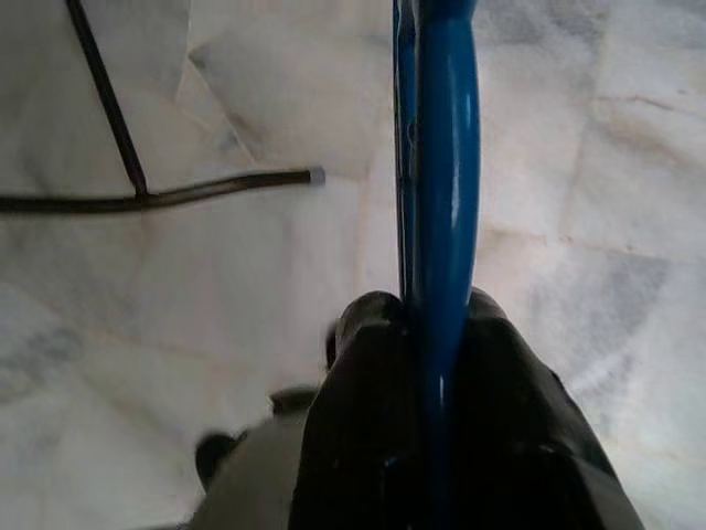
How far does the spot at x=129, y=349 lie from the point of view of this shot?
25.5 inches
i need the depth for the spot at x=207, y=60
26.3 inches
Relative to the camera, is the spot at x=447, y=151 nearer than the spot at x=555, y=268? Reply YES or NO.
YES
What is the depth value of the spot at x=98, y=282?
26.3 inches
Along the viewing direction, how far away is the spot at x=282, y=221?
25.3 inches
